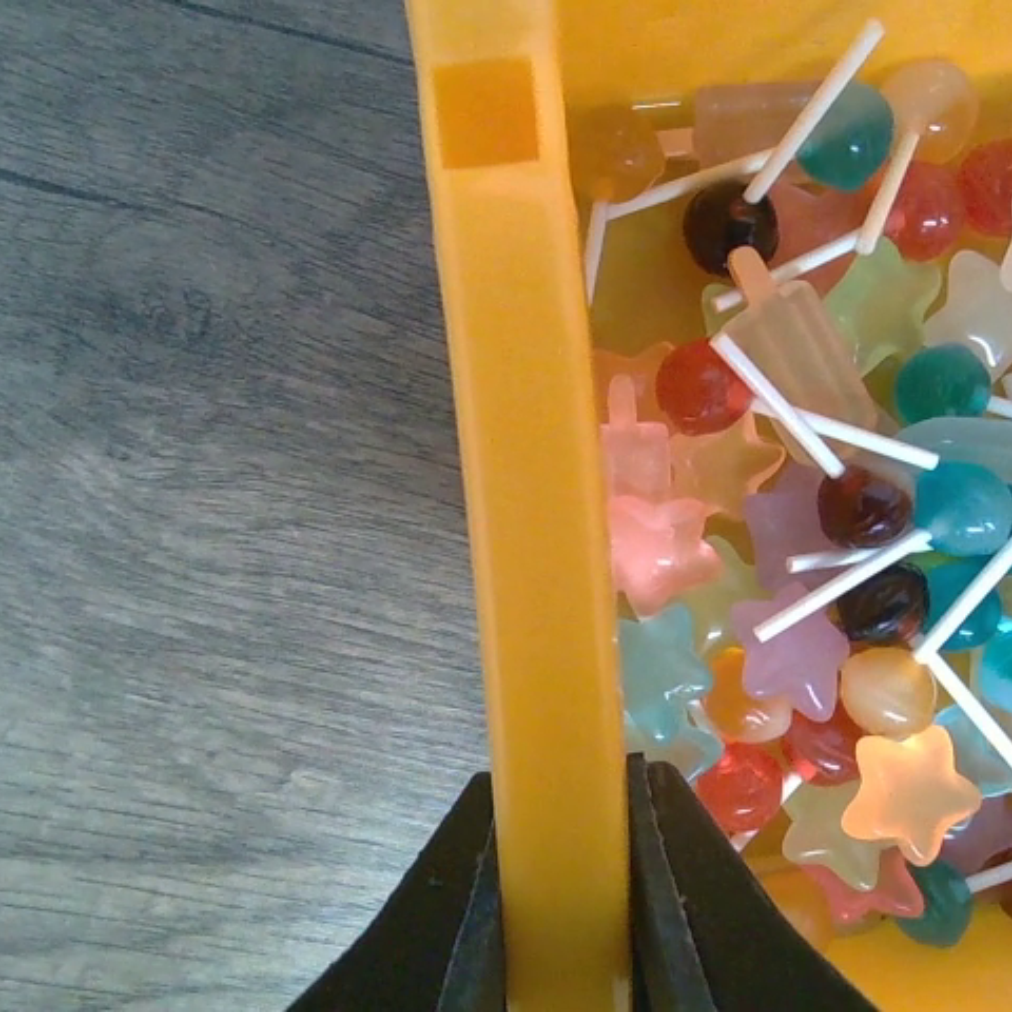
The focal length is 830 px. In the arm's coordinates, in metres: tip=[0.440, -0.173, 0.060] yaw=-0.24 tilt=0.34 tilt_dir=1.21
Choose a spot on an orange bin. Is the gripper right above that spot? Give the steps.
Orange bin: pixel (502, 64)
Where the gripper would land: (574, 814)
Offset right in the image ≈ -0.006 m
Offset up in the image ≈ 0.070 m
Image right, in the arm's axes = (cos(yaw), sin(yaw)) = (cos(-0.24), sin(-0.24)) = (0.971, -0.238)
Image up, in the arm's axes = (-sin(yaw), cos(yaw)) = (0.238, 0.971)
Move = offset right × image right + offset up × image up = -0.006 × (0.971, -0.238) + 0.070 × (0.238, 0.971) = (0.011, 0.069) m
Target = tip + move = (0.440, -0.173) + (0.011, 0.069) = (0.451, -0.104) m
Length of the move = √(0.011² + 0.069²) = 0.070 m
Lined up (within 0.02 m)? 0.070 ≥ 0.02, so no
